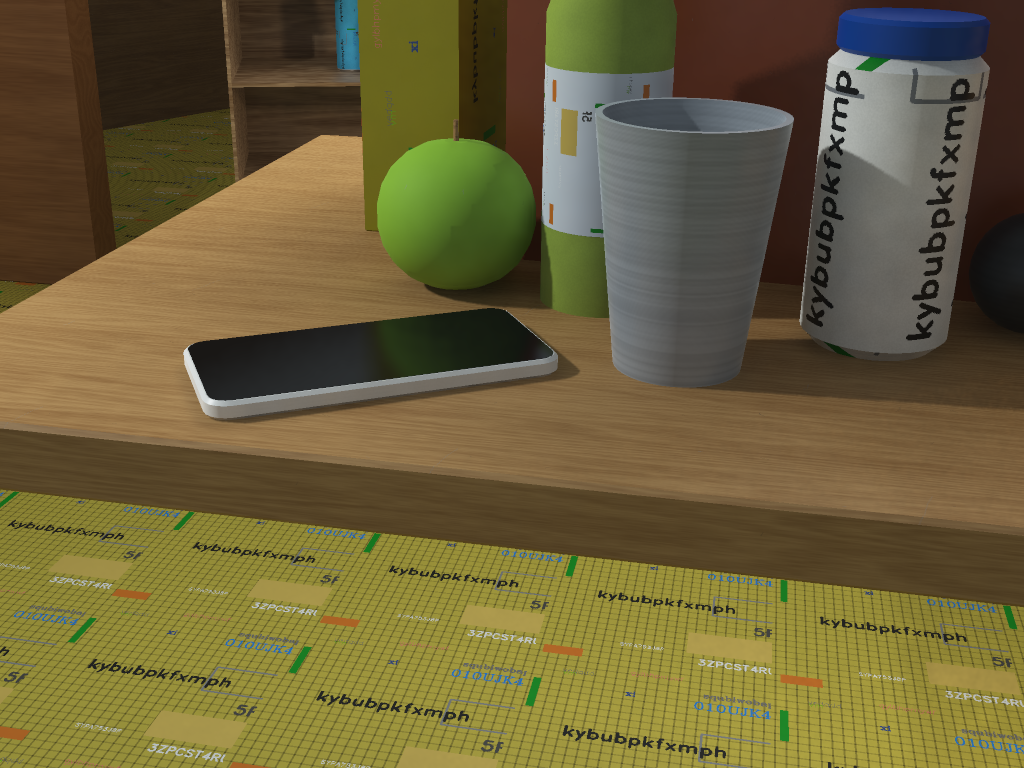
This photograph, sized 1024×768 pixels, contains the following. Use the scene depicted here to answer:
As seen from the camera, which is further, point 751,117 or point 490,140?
point 490,140

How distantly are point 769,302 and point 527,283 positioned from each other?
0.406 feet

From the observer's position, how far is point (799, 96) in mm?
604

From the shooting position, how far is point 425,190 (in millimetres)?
583

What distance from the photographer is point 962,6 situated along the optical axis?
0.570m

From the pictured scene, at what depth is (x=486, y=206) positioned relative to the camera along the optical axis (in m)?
0.583

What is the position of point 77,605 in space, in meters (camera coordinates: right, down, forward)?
(-0.550, 0.280, 1.549)

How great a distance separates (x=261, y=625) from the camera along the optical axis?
1.513m

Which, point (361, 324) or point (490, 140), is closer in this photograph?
point (361, 324)

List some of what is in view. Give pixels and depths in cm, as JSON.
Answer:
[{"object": "cup", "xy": [686, 230], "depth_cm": 47.6}]

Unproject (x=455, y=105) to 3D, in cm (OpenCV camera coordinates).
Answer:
(-3.2, -15.6, 68.4)

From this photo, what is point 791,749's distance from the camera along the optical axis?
1310mm

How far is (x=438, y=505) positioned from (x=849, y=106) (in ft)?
0.783

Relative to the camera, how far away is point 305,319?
22.86 inches

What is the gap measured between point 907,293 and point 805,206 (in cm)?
11.5

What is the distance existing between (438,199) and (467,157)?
1.06 inches

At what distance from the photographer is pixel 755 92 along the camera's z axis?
0.609 metres

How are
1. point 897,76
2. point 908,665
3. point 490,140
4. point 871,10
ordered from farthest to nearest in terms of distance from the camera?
point 908,665 → point 490,140 → point 871,10 → point 897,76
